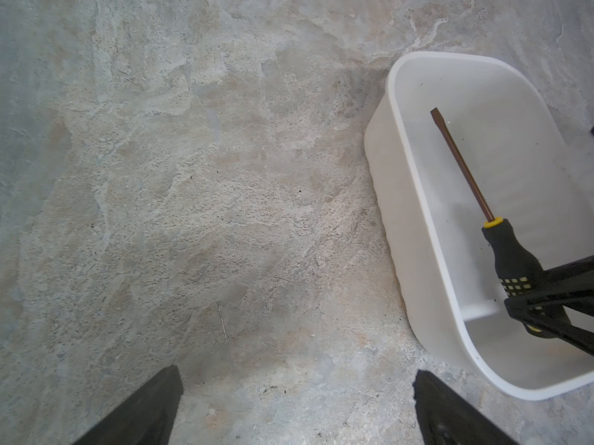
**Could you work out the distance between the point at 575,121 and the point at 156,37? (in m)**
0.492

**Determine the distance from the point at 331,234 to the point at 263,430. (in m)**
0.135

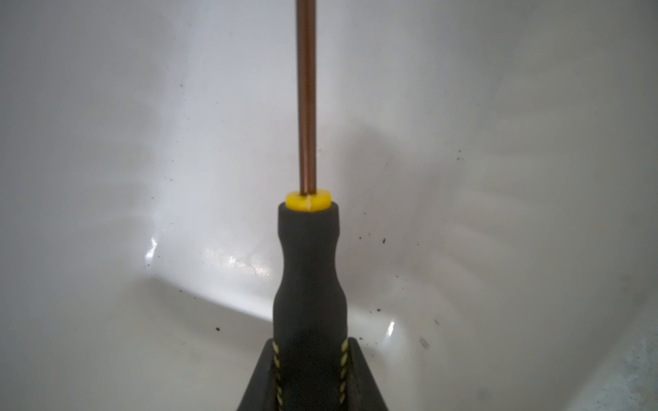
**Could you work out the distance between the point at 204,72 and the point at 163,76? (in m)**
0.016

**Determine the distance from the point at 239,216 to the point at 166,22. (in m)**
0.080

